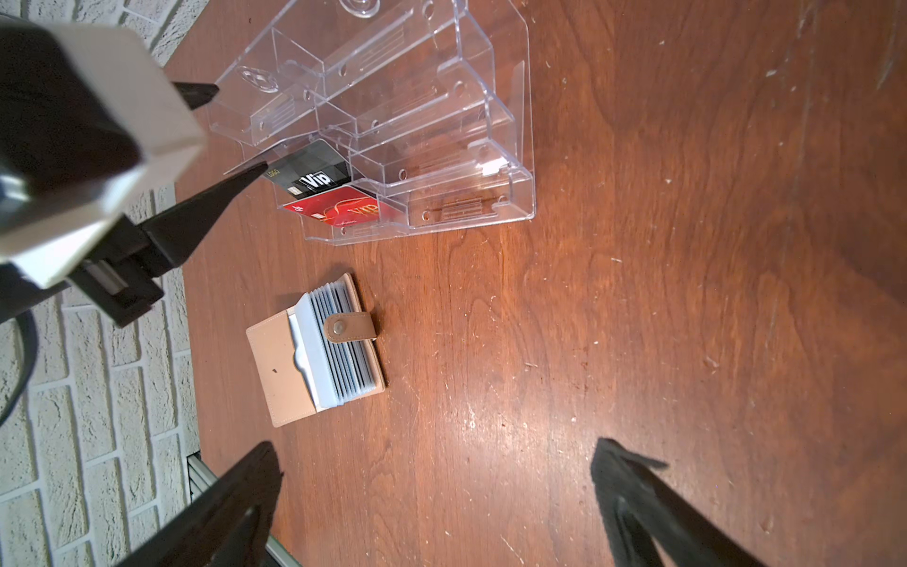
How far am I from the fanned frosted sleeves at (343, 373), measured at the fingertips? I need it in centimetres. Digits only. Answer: 19.5
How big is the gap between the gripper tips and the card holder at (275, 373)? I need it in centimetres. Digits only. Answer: 29.6
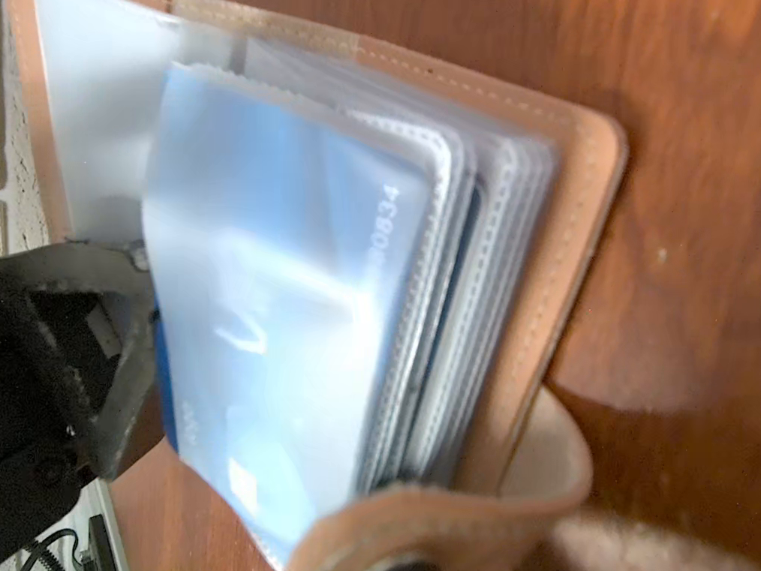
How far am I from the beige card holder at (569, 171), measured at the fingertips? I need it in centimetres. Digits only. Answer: 6.8
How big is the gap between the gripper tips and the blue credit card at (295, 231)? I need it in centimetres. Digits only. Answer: 5.6
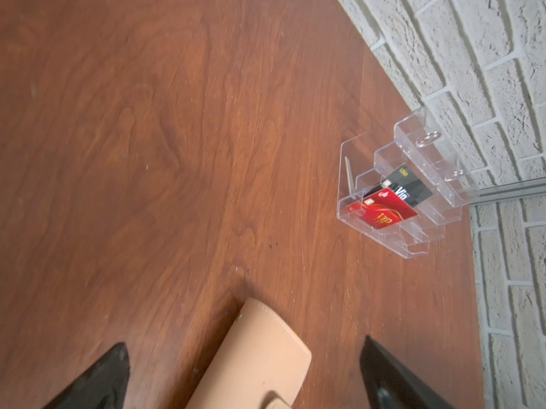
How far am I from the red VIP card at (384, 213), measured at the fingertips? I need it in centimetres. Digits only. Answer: 28.4
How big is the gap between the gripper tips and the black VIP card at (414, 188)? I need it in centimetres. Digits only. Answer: 29.7
